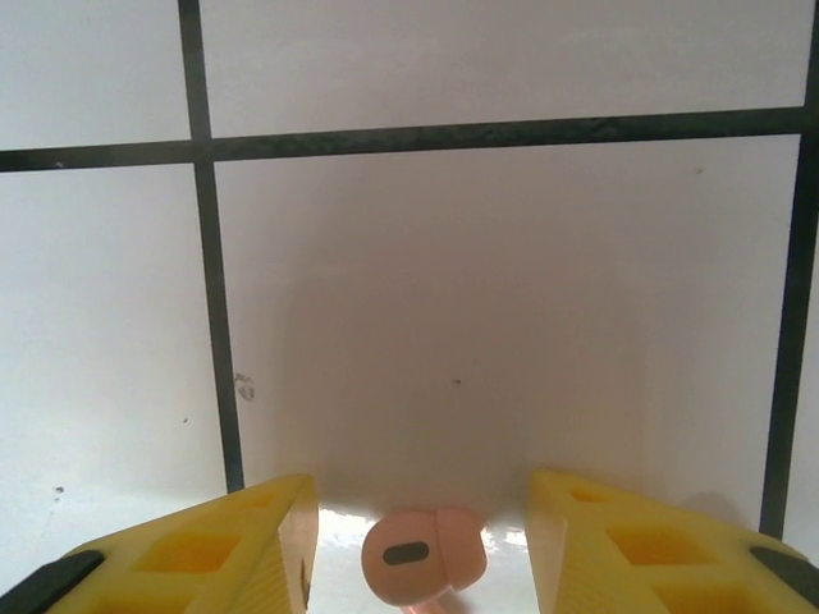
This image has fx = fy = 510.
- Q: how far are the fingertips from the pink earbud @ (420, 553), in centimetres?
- 1.0 cm.
